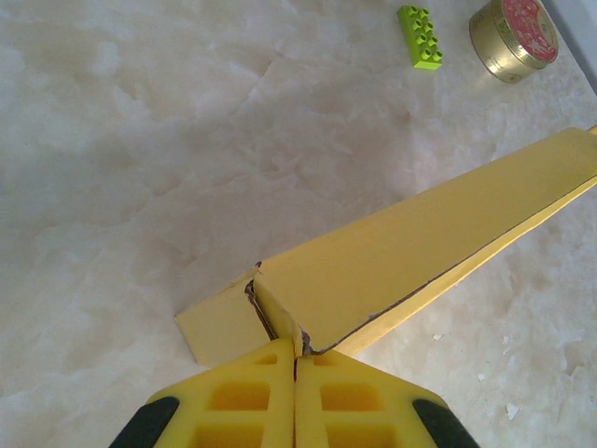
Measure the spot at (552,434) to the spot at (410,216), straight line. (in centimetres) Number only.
32.3
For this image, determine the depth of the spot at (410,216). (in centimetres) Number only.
13.0
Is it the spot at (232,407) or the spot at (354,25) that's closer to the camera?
spot at (232,407)
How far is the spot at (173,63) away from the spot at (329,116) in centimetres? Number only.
12.3
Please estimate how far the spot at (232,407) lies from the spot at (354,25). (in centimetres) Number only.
35.0
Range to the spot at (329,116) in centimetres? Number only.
29.5
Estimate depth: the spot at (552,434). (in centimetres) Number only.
31.8
